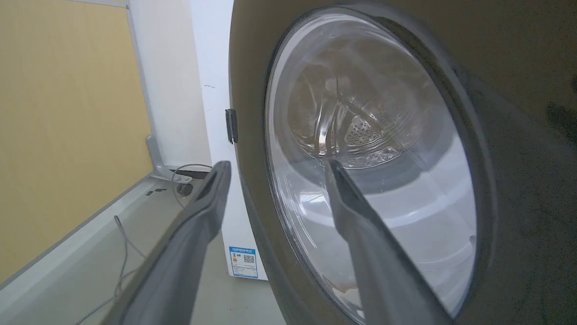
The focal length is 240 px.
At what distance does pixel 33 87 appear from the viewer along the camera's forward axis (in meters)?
0.59

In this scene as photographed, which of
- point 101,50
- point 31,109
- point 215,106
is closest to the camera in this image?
point 215,106

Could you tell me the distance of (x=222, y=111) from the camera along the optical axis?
0.44 m

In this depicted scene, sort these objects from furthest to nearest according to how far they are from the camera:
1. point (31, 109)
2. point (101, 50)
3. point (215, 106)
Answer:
point (101, 50) → point (31, 109) → point (215, 106)

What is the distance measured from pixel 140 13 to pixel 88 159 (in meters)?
0.58

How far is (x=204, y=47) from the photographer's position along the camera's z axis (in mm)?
390

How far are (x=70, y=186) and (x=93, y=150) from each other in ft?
0.45

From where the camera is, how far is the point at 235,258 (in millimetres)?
618

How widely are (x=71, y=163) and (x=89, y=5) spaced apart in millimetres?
521

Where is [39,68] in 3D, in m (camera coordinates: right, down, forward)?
(-0.695, -0.261, 0.596)

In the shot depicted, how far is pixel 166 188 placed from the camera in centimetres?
110.8

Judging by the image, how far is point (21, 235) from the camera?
600 millimetres

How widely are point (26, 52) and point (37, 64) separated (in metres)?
0.04

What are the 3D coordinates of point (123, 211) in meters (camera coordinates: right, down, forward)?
(-0.687, 0.204, 0.961)

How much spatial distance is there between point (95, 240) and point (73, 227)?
99mm

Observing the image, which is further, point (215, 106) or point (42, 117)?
point (42, 117)

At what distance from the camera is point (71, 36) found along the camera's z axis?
661 millimetres

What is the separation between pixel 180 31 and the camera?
2.843 ft

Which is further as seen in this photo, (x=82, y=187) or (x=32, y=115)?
(x=82, y=187)

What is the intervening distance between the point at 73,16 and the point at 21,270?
761mm

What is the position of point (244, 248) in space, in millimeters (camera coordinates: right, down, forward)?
(-113, 214, 596)

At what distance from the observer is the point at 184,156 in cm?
112.2

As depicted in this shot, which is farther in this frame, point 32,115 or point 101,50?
point 101,50
